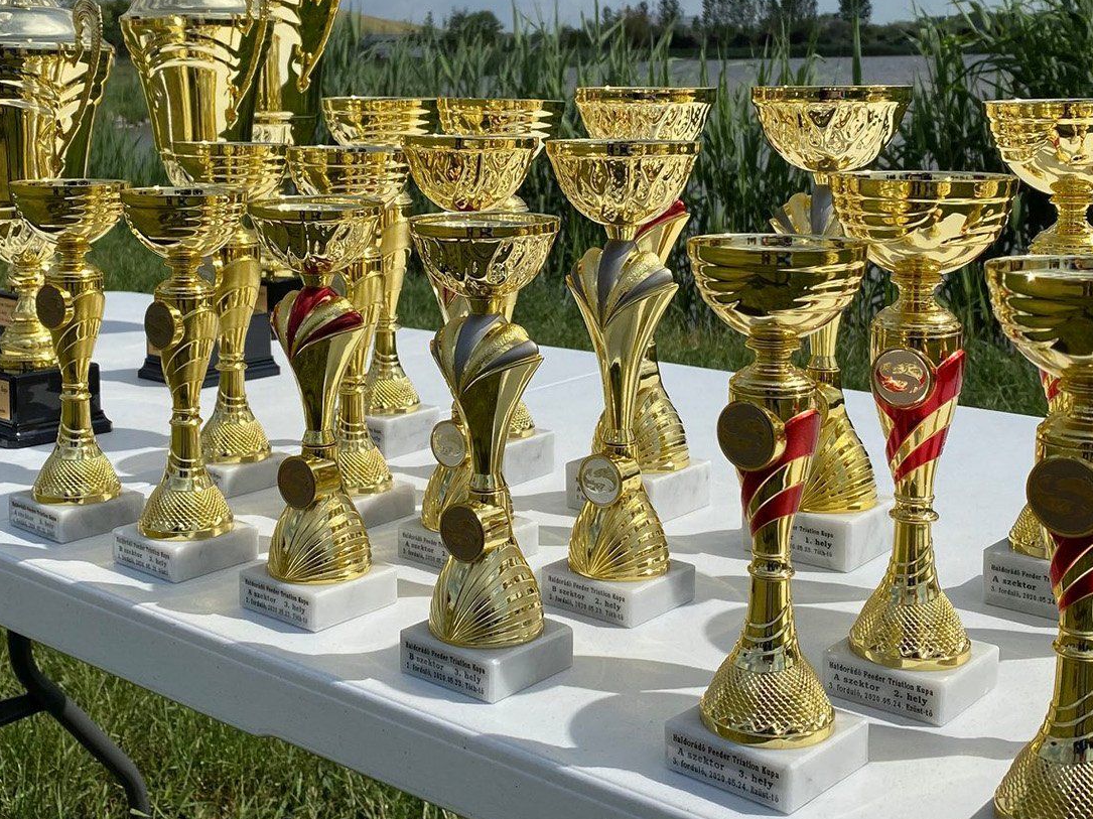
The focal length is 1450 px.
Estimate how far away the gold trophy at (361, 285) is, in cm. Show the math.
Opposite edges: (334, 145), (392, 489)
Real span ≈ 34.6 cm
Span in the image = √((392 − 334)² + (489 − 145)²) = 349 px
Depth = focal length × real span ÷ span in the image = 1450 × 34.6 ÷ 349 = 143.8 cm
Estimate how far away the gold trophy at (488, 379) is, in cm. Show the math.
Opposite edges: (488, 212), (485, 703)
Real span ≈ 34.9 cm
Span in the image = √((488 − 485)² + (703 − 212)²) = 491 px
Depth = focal length × real span ÷ span in the image = 1450 × 34.9 ÷ 491 = 103.1 cm
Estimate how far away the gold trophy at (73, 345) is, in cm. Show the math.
Opposite edges: (67, 178), (67, 505)
Real span ≈ 31.6 cm
Span in the image = 505 − 178 = 327 px
Depth = focal length × real span ÷ span in the image = 1450 × 31.6 ÷ 327 = 140.1 cm
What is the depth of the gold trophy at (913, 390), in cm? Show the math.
Opposite edges: (926, 171), (926, 671)
Real span ≈ 34.7 cm
Span in the image = 671 − 171 = 500 px
Depth = focal length × real span ÷ span in the image = 1450 × 34.7 ÷ 500 = 100.6 cm
